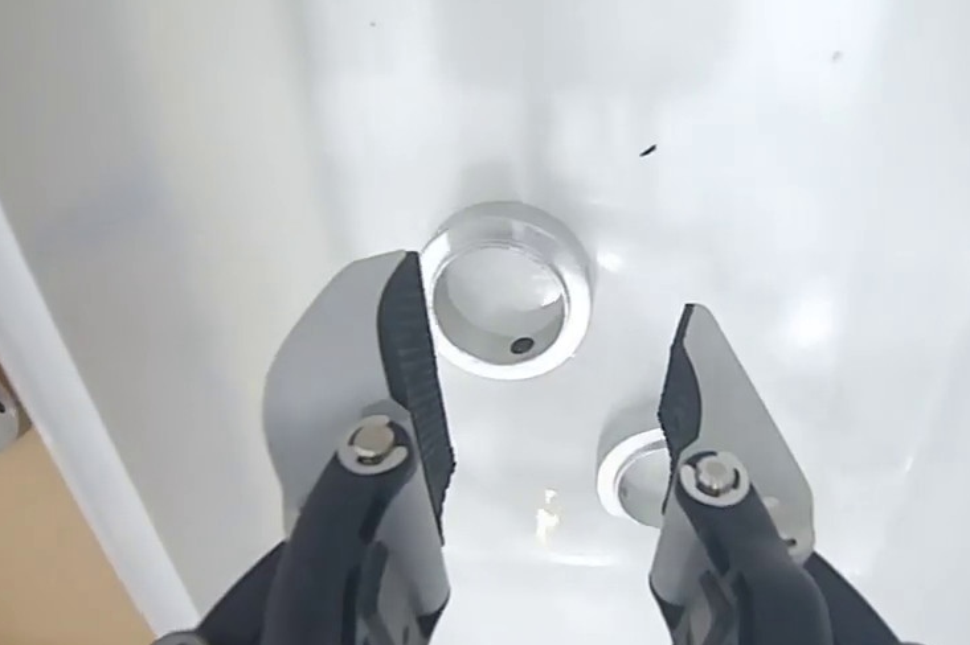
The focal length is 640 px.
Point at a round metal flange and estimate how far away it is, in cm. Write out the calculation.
Location: (503, 268)
Opposite edges: (494, 203), (522, 378)
Apparent size = √((522 − 494)² + (378 − 203)²) = 177 px
Physical size ≈ 5.0 cm
Depth = focal length × physical size / apparent size = 640 × 5.0 / 177 = 18.1 cm
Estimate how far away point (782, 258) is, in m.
0.170
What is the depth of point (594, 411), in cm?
20.1
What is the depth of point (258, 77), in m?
0.161
